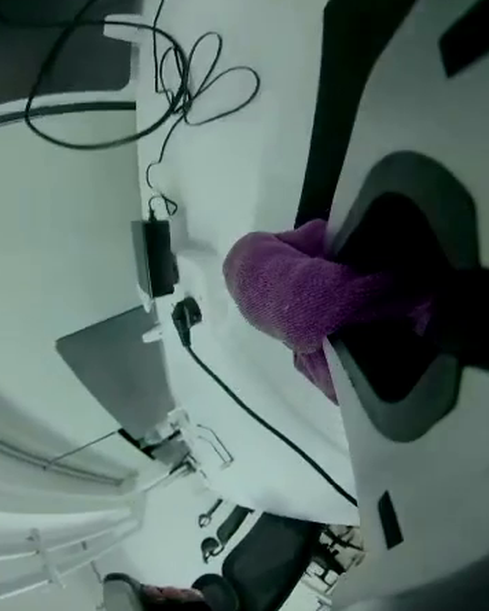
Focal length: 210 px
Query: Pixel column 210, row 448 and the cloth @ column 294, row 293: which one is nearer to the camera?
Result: cloth @ column 294, row 293
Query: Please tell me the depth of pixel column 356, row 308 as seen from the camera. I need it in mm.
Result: 87
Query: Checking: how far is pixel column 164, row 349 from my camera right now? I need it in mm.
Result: 611
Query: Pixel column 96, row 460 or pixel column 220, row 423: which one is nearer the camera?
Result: pixel column 220, row 423
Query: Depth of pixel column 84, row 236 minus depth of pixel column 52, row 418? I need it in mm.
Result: -257
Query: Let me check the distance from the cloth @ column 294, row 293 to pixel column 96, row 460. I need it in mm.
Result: 2188
